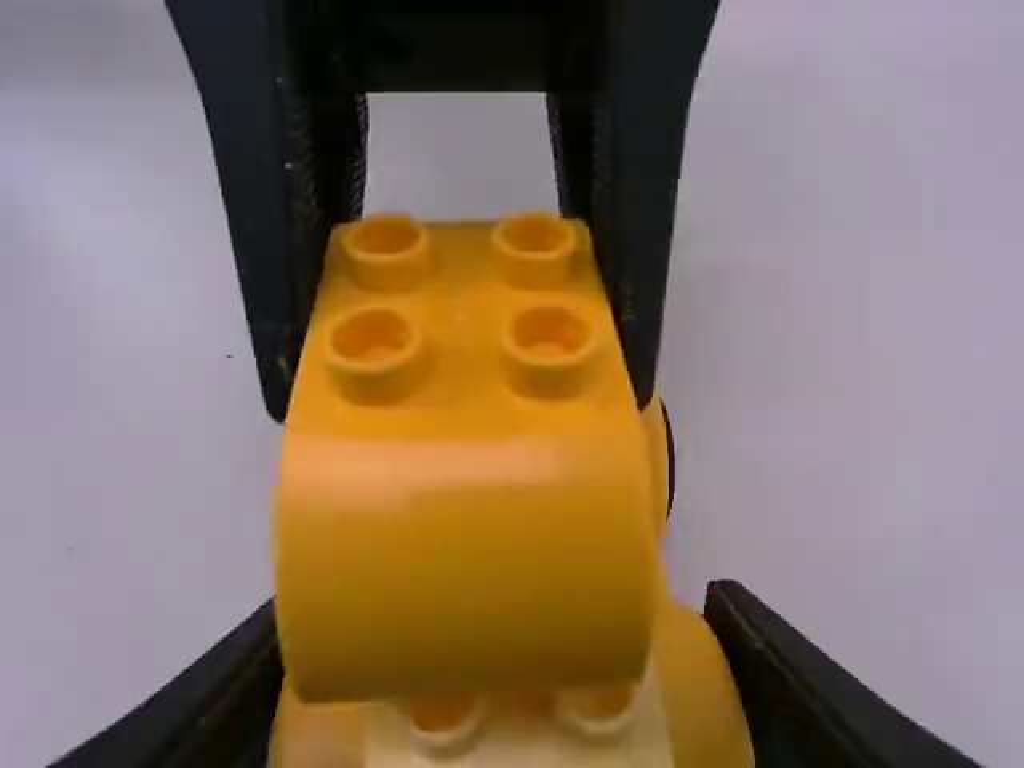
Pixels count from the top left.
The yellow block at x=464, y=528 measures 0.031 meters across.
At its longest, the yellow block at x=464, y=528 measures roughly 0.053 meters.
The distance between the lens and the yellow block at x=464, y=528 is 0.053 meters.
